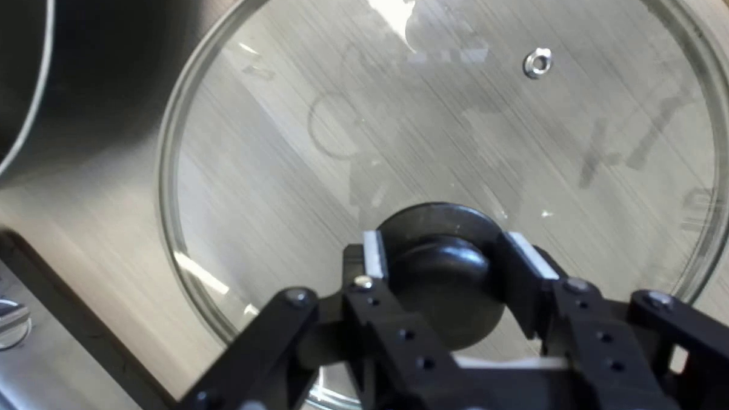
### Which of the two, the spot at pixel (254, 357) or the knob at (448, 293), is further from the camera?
the knob at (448, 293)

### What's the z-distance of the spot at pixel (206, 201) from the camera (inches)?
11.9 inches

### How distant is the knob at (448, 293) from the spot at pixel (206, 201) (inches)?
8.1 inches

### Can you tell how far the spot at pixel (297, 199) is from the camera (inches)?
11.6 inches

### Which one is closer up, the spot at pixel (330, 278) or the spot at pixel (498, 182)?
the spot at pixel (498, 182)

### Which is at less depth: the spot at pixel (50, 262) or the spot at pixel (220, 107)?
the spot at pixel (220, 107)

